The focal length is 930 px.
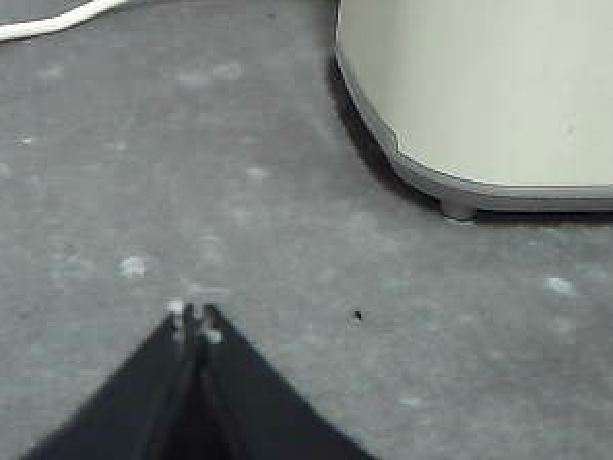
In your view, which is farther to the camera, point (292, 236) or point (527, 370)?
point (292, 236)

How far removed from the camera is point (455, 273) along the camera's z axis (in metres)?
0.34

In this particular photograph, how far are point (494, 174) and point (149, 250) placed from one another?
125 millimetres

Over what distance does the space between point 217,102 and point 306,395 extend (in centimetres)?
17.7

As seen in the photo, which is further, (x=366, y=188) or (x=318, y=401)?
(x=366, y=188)

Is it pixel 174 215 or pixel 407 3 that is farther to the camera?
pixel 174 215

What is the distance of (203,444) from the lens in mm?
114

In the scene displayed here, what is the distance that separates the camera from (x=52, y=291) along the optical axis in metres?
0.31

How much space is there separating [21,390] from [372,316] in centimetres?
11.5

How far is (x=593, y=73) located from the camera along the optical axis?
315mm

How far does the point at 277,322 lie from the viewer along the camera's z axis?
0.31 meters

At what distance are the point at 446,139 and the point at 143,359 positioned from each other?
240 mm

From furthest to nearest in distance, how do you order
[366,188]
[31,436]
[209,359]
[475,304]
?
[366,188]
[475,304]
[31,436]
[209,359]

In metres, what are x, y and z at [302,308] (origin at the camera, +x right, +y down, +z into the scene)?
(-0.002, 0.026, 0.316)

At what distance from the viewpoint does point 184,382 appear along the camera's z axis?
11.1cm

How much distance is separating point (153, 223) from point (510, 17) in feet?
0.48

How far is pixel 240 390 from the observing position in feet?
0.34

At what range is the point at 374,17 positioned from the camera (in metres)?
0.36

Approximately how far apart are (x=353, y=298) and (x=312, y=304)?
0.01 metres

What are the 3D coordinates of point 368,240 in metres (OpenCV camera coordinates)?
(0.022, 0.004, 0.349)

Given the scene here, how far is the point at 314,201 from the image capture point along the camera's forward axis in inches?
14.38

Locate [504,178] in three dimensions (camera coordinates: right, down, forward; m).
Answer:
(0.069, -0.019, 0.340)

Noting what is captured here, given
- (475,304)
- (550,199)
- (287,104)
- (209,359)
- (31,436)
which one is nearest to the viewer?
(209,359)
